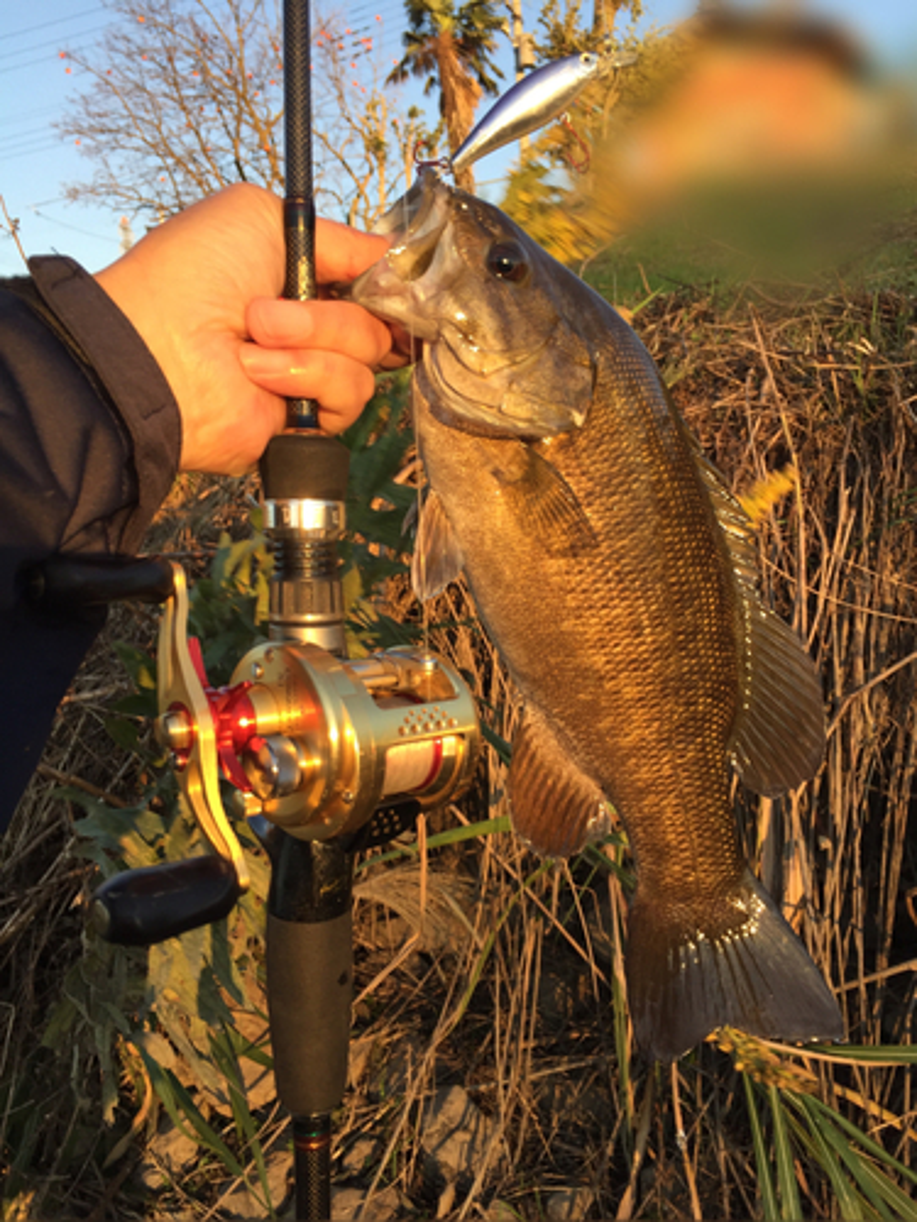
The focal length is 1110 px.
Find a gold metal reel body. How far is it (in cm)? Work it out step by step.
Position in the image: (311, 734)
Edges: (157, 724), (478, 746)
Apparent size = √((478 - 157)² + (746 - 724)²) = 322 px
Actual size ≈ 9.8 cm
Distance from the camera = focal length × actual size / apparent size = 1110 × 9.8 / 322 = 33.8 cm
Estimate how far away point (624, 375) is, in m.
0.361
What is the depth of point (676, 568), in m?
0.364
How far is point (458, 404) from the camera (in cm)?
35.9
